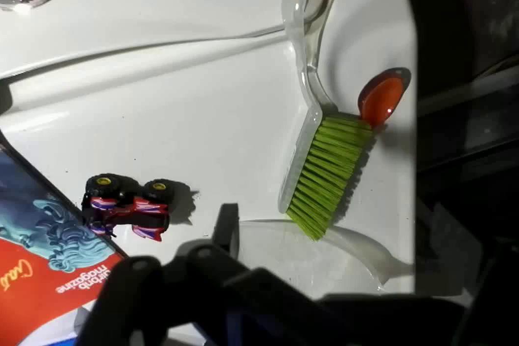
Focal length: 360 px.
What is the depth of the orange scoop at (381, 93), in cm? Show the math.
Physical size ≈ 4.0 cm
Edges: (366, 83), (398, 104)
Size in the image = √((398 - 366)² + (104 - 83)²) = 38 px
Depth = focal length · physical size / size in the image = 360 · 4.0 / 38 = 37.9 cm
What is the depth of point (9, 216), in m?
0.35
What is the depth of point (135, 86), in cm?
32.4
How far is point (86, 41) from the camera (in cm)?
31.2
